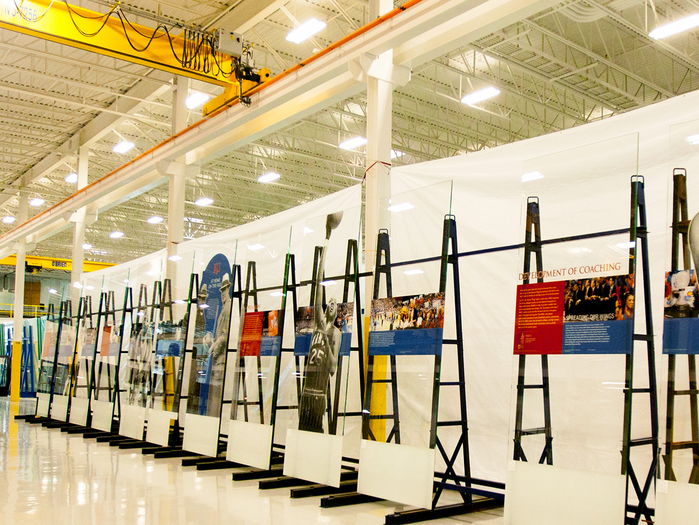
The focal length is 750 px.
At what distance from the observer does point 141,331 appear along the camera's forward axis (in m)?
10.6

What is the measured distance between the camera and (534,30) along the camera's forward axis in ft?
43.4

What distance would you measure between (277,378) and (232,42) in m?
5.19

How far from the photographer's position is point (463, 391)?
18.5 ft

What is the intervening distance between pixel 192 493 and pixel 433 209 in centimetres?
332

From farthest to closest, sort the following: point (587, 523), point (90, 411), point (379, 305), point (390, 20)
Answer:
point (90, 411) > point (390, 20) > point (379, 305) > point (587, 523)

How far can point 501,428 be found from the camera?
6235 millimetres

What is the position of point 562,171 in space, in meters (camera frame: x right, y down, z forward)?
(1.48, -0.63, 5.19)

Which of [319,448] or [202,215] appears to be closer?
[319,448]

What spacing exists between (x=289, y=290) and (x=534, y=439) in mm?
3685

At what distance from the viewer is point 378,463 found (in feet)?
19.5

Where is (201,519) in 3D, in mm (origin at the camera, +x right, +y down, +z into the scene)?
(-1096, 1895, 5528)

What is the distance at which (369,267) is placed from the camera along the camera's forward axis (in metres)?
7.27

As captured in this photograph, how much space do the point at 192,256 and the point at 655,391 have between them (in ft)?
21.6

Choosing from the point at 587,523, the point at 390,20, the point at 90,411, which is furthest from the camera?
the point at 90,411

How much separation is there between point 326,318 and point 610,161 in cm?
302

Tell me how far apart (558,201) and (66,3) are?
7.29m

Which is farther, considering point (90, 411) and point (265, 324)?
point (90, 411)

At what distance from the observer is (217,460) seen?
8.28 meters

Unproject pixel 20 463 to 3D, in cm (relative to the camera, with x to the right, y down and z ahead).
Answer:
(-370, 225, 840)

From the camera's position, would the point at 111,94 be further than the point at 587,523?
Yes

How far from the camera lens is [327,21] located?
39.0 feet

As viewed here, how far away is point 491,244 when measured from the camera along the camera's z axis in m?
6.55
